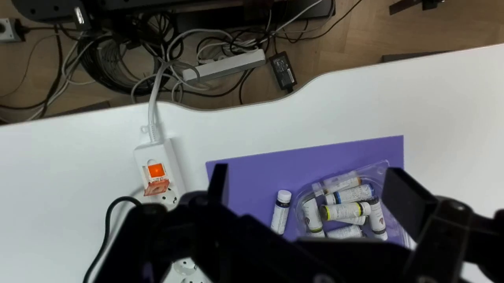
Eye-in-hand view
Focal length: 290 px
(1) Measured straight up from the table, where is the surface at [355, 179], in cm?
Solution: 2.1
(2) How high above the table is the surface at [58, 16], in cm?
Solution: 4.5
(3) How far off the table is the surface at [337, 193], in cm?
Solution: 1.9
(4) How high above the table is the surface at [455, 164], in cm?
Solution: 0.0
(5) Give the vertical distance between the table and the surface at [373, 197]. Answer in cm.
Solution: 2.1
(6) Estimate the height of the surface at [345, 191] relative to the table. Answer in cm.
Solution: 2.0
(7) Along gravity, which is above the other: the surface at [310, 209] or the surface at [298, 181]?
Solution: surface at [310, 209]
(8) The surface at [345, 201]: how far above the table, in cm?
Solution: 2.5
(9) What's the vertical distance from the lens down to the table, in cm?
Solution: 44.8
